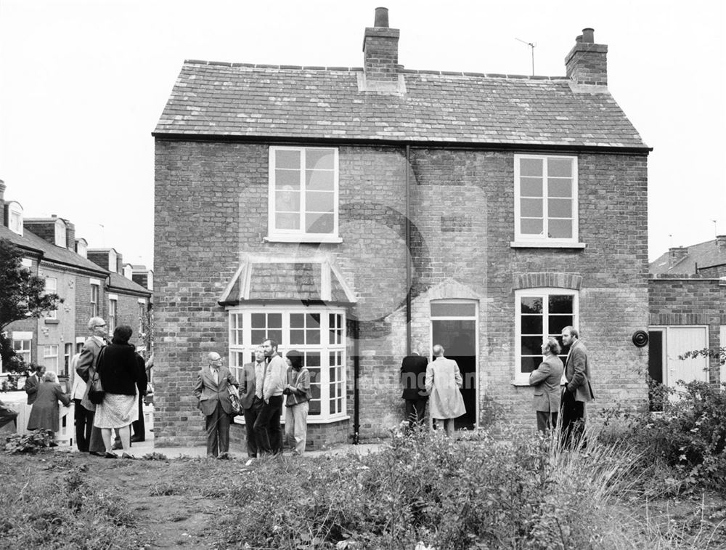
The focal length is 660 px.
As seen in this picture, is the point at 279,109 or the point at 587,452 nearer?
the point at 587,452

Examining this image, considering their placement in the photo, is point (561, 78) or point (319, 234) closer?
point (319, 234)

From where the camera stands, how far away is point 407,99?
14438mm

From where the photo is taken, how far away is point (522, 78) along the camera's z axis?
611 inches

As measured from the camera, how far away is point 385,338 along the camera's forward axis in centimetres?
1315

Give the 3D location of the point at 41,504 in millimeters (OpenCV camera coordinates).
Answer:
(-2901, 2067, 5906)

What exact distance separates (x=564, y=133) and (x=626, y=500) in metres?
9.10

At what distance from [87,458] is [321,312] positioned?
15.8ft

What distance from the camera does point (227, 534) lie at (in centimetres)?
549

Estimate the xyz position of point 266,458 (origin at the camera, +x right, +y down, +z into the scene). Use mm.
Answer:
(-1305, 2474, 8828)

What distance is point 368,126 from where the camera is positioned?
1363 centimetres

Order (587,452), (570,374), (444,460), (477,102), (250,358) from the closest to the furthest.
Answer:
(444,460), (587,452), (570,374), (250,358), (477,102)

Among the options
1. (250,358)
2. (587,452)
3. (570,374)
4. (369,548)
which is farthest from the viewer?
(250,358)

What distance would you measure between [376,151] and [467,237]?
257 centimetres

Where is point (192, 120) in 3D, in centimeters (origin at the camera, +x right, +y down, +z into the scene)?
(-343, -309, 1314)

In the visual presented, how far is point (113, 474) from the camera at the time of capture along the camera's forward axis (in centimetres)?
827

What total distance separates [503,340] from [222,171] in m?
6.60

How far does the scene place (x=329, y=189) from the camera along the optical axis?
13391 mm

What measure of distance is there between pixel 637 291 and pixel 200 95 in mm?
10079

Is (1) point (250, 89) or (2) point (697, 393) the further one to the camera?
(1) point (250, 89)

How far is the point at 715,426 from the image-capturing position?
7.38 m

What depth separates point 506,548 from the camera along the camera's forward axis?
483 cm

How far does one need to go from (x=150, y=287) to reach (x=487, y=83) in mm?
46513
